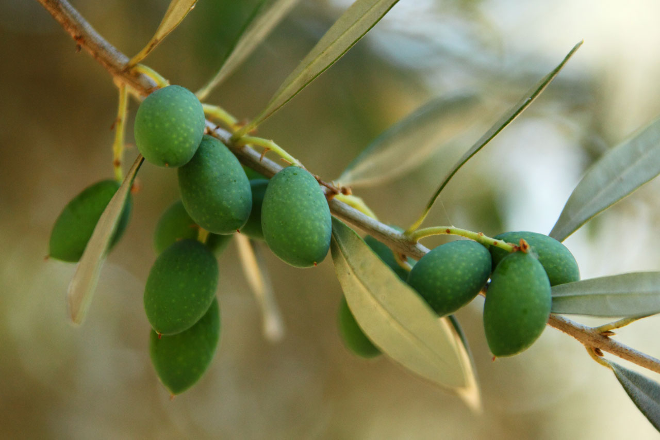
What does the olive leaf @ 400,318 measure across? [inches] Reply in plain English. The physical width of the olive leaf @ 400,318 comes out to 0.5 in.
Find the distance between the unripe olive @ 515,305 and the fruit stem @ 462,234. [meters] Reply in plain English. The distance separating the unripe olive @ 515,305 and the fruit stem @ 462,234 is roughly 0.021 m.
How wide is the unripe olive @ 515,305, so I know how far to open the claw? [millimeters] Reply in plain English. The real-world width of the unripe olive @ 515,305 is close to 12 mm.
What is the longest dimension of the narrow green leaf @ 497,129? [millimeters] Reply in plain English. The longest side of the narrow green leaf @ 497,129 is approximately 53 mm.
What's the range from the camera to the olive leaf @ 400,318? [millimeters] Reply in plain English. The olive leaf @ 400,318 is at a depth of 124 mm.
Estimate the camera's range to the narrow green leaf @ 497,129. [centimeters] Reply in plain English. The z-distance from the camera to the narrow green leaf @ 497,129 is 13.9 cm.
